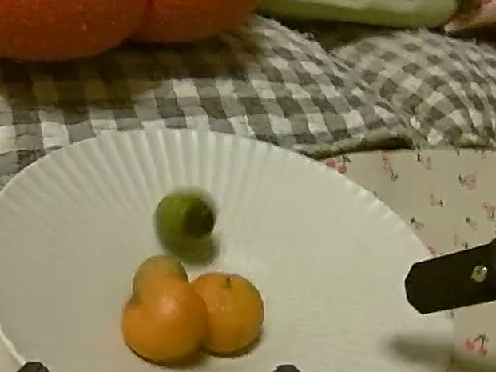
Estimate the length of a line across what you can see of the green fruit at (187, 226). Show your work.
Actual span: about 3.0 cm
Edges: (155, 226), (215, 226)
Span in pixels = 215 - 155 = 60 px
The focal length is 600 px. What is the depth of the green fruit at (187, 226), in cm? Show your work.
Depth = focal length * actual span / span in pixels = 600 * 3.0 / 60 = 30.0 cm
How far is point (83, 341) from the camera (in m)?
0.233
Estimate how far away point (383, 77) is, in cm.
53.4
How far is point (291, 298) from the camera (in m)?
0.292
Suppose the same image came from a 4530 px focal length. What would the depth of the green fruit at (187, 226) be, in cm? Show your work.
Depth = focal length * actual span / span in pixels = 4530 * 3.0 / 60 = 226.5 cm
